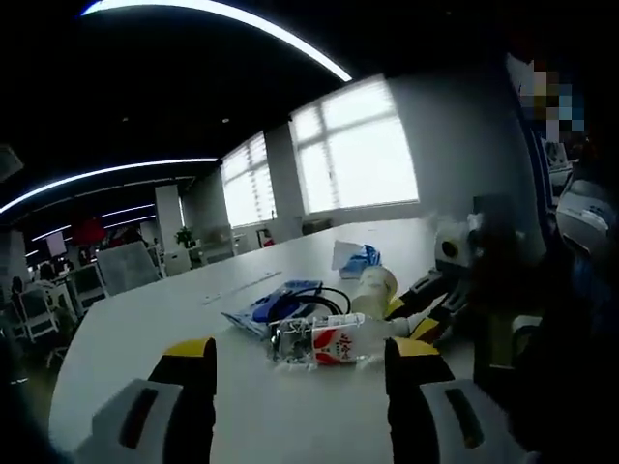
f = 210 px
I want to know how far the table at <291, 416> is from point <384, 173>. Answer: 250.7 centimeters
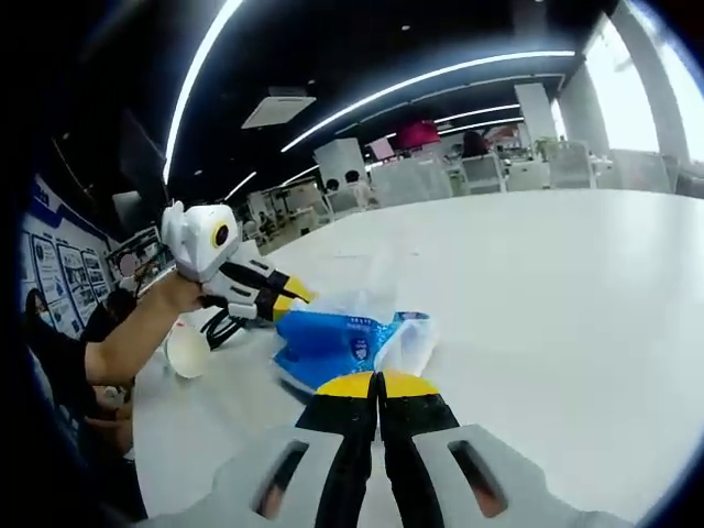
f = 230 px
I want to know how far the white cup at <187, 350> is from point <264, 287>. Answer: 16.7 centimeters
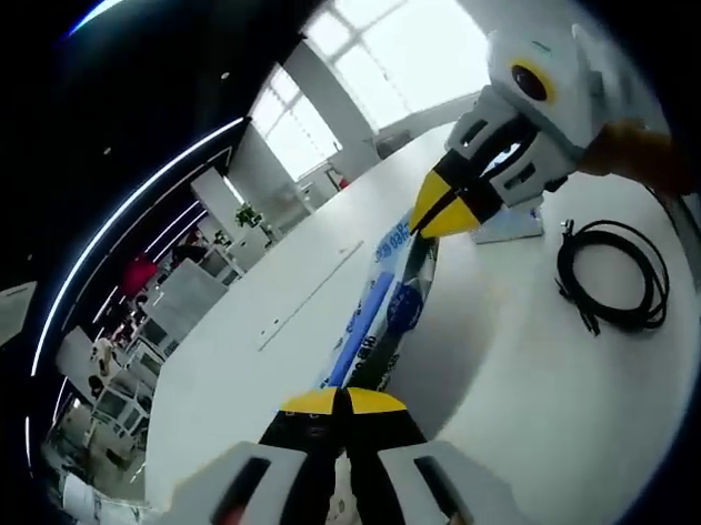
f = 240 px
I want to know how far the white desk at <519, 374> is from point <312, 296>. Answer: 34.6 centimeters
